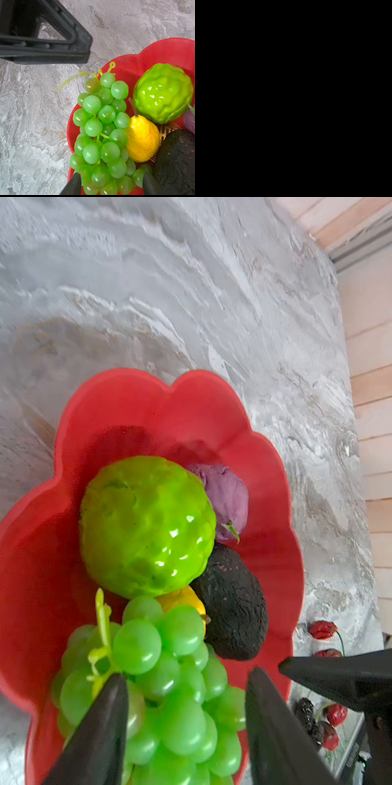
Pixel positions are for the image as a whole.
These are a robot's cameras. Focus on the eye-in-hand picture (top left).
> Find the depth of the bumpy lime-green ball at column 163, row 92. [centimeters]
13.2 centimeters.
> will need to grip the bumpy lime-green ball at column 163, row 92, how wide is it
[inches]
2.4 inches.
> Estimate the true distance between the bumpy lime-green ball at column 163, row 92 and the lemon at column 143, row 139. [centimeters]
5.1 centimeters.
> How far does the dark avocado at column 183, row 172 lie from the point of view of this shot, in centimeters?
11.7 centimeters.
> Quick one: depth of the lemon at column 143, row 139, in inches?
5.4 inches.
